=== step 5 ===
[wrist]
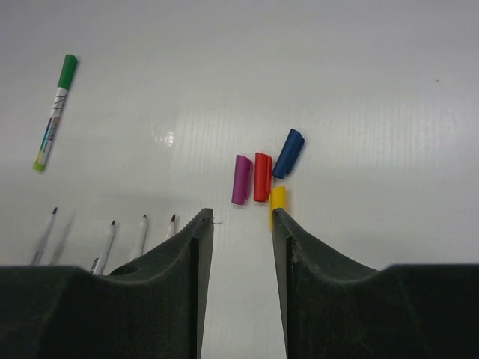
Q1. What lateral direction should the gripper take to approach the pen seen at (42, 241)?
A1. Left.

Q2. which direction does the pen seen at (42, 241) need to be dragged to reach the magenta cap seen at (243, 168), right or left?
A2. Right.

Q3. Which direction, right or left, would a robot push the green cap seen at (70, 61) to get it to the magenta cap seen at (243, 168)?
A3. Right.

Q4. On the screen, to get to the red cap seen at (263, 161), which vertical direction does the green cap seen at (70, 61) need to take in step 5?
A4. Down.

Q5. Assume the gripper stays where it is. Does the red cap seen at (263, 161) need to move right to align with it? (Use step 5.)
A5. No.

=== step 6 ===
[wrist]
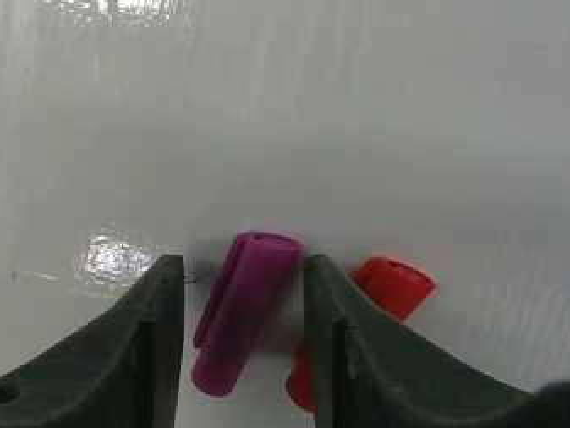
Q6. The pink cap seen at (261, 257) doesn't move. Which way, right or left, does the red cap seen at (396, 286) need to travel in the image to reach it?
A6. Left.

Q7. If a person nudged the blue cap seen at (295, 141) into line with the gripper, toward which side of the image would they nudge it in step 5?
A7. Left.

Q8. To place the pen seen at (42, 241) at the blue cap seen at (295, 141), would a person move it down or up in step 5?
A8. Up.

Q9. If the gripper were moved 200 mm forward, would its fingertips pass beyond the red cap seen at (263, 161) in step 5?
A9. Yes.

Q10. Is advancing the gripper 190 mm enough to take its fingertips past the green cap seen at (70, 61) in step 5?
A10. No.

